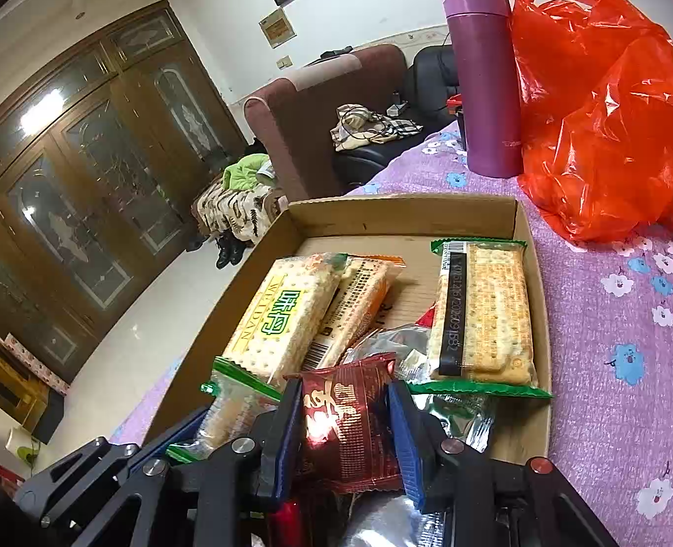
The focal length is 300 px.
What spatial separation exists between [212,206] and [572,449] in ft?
7.599

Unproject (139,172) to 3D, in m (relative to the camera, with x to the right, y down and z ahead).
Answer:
(-1.828, -1.002, 2.305)

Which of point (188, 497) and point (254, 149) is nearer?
point (188, 497)

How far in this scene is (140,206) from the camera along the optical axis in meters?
2.391

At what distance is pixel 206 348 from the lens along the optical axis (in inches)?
7.86

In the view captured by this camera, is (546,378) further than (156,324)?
No

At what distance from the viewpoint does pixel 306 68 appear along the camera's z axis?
1.116 metres

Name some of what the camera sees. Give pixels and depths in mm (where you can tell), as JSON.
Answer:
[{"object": "dark red snack packet", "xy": [347, 426], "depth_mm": 101}, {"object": "orange-red plastic bag", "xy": [609, 106]}, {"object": "purple flask", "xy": [488, 76], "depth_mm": 219}, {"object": "purple floral tablecloth", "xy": [643, 338]}, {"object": "open cardboard box", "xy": [396, 214], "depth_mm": 244}, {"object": "WEIDAN cracker pack", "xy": [287, 314], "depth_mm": 166}]

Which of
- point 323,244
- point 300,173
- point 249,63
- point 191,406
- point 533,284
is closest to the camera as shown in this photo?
point 533,284

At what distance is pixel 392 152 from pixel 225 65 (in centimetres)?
239.6

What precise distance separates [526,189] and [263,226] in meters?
1.618

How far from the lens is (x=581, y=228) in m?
0.172

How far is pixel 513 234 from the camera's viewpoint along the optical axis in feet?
0.679

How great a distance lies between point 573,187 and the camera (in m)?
0.172

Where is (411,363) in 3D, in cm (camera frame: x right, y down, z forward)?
(3.3, 3.9, 12.8)

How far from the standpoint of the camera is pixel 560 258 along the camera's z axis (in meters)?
0.181

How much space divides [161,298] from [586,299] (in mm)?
2632

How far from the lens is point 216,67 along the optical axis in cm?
241.5
